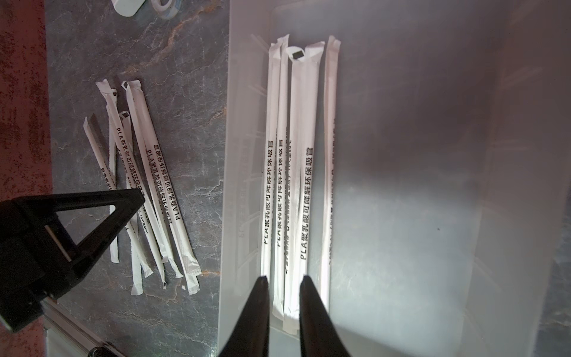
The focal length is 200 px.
From the wrist cam's point of view, where is the translucent storage box at x=453, y=124 relative to the gripper's aim, horizontally and vertically? (in inches) Use signs: + is right and down. [+4.6, -2.2]
Suppose you drive the end effector forward by 1.3 in. Would you still come up short of the translucent storage box at x=453, y=124? Return a boolean. True
